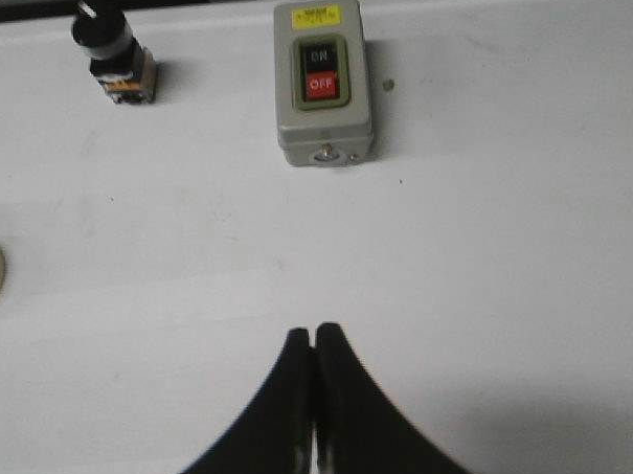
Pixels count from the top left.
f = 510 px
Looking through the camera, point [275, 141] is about 0.35 m away.
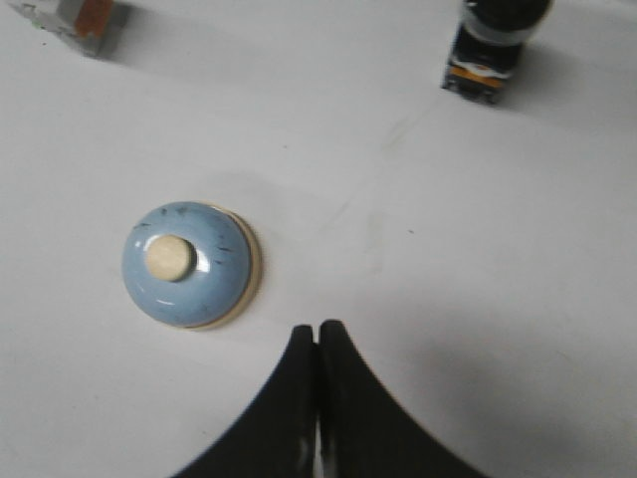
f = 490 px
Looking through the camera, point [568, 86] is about 0.26 m away.
